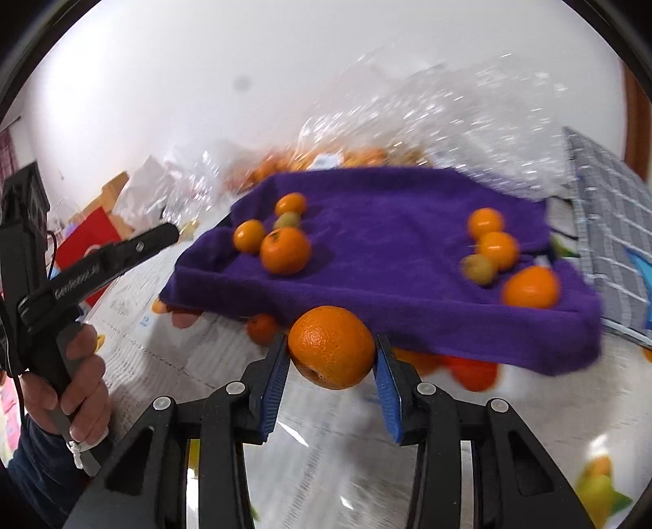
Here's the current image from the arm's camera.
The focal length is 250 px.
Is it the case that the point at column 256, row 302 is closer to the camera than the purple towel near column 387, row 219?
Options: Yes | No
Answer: Yes
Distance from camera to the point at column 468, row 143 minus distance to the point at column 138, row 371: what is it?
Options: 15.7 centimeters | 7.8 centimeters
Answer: 7.8 centimeters
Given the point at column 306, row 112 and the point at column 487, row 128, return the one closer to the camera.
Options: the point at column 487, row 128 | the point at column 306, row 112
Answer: the point at column 487, row 128
